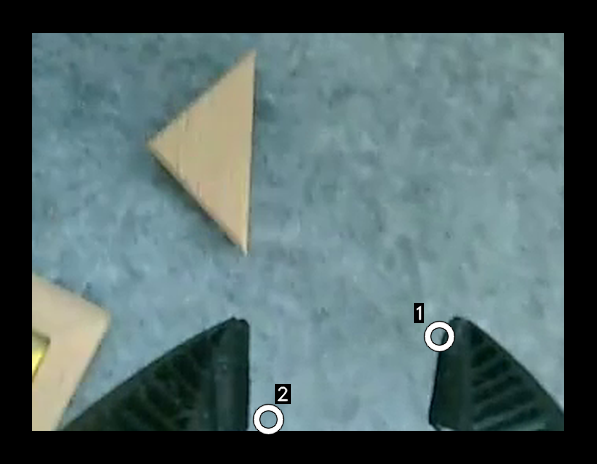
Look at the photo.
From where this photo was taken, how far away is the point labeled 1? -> 179 millimetres
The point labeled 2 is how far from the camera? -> 176 millimetres
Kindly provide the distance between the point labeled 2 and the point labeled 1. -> 47 millimetres
